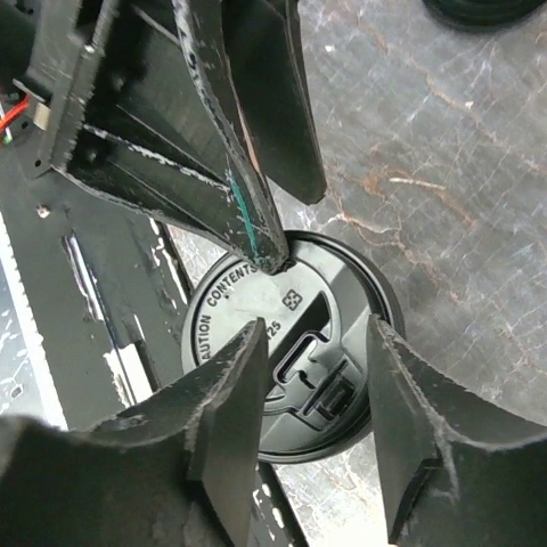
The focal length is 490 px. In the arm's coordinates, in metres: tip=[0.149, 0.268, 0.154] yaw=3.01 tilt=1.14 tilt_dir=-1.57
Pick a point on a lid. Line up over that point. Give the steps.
Lid: pixel (315, 302)
Where the gripper would land: (335, 339)
Error right in the picture ≈ -0.008 m
Error up in the picture ≈ 0.013 m
Picture right, in the arm's axes = (cos(yaw), sin(yaw)) = (cos(3.01), sin(3.01)) = (-0.991, 0.131)
Picture up, in the arm's axes = (-sin(yaw), cos(yaw)) = (-0.131, -0.991)
Move = error right · picture right + error up · picture up = -0.008 · (-0.991, 0.131) + 0.013 · (-0.131, -0.991) = (0.006, -0.014) m
Target = tip + move = (0.149, 0.268) + (0.006, -0.014) = (0.155, 0.254) m
Length of the move = √(0.006² + (-0.014)²) = 0.015 m
Already lined up (within 0.02 m)? 0.015 < 0.02, so yes
